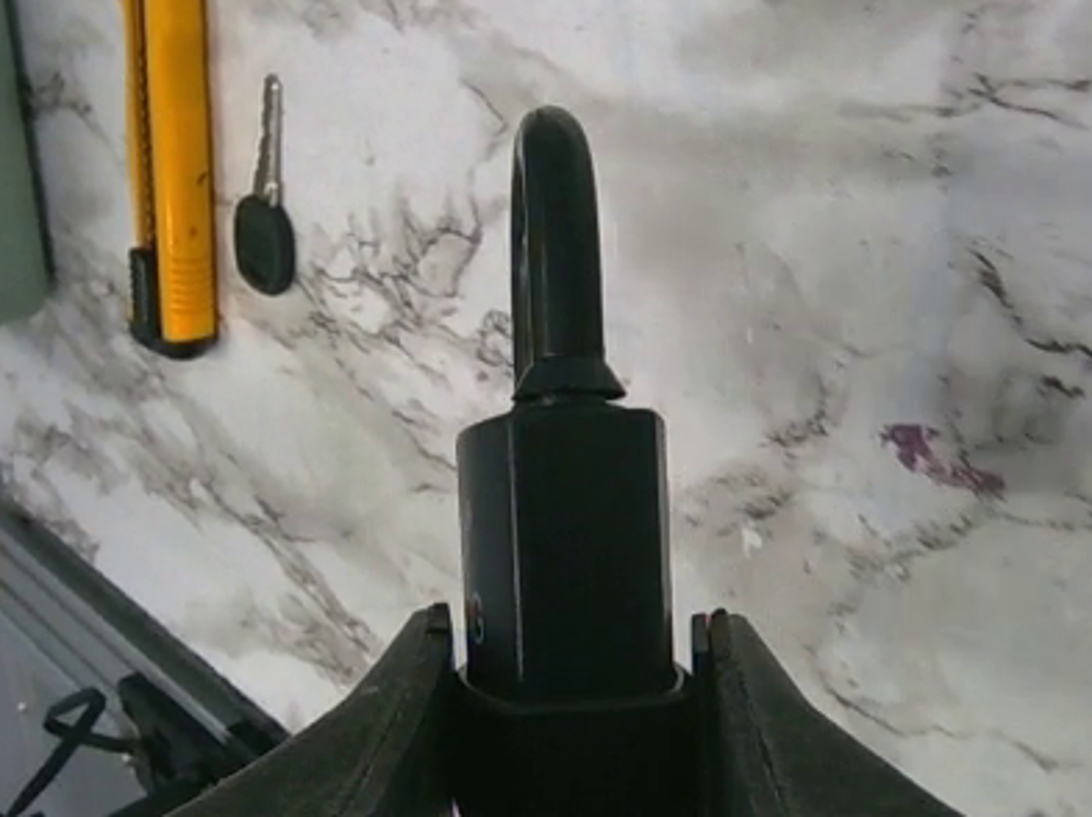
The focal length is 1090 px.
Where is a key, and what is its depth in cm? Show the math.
Pixel: (262, 226)
Opposite edges: (263, 81), (263, 293)
Span in pixels = 293 - 81 = 212 px
Actual span ≈ 6.1 cm
Depth = focal length * actual span / span in pixels = 1090 * 6.1 / 212 = 31.4 cm
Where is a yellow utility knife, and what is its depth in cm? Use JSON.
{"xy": [165, 4], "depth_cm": 30.3}
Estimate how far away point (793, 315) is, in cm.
21.1
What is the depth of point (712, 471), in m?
0.238
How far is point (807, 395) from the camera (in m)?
0.215
